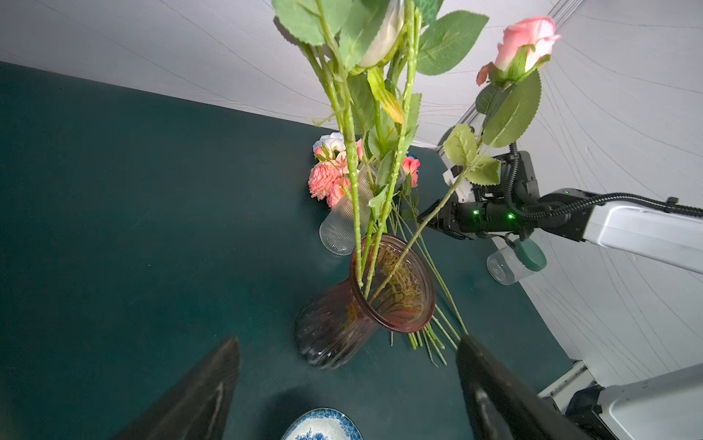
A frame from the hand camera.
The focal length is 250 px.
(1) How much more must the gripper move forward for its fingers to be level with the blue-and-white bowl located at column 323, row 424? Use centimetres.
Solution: 9.9 cm
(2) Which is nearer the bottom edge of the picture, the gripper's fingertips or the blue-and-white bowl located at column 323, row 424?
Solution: the blue-and-white bowl located at column 323, row 424
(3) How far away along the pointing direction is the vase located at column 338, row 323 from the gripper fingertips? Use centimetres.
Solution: 14.1 cm
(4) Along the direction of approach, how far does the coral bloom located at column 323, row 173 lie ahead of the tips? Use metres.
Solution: 0.417 m
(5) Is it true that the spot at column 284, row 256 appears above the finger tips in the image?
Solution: yes
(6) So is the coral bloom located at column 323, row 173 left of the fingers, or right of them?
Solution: left
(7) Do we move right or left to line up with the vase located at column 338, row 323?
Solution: left
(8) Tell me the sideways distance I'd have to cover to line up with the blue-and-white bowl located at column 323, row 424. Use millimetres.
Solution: left 30 mm
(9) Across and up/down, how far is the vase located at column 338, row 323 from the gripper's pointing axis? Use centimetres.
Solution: left 1.1 cm and down 15.0 cm
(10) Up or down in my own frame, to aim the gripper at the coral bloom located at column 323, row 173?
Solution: down
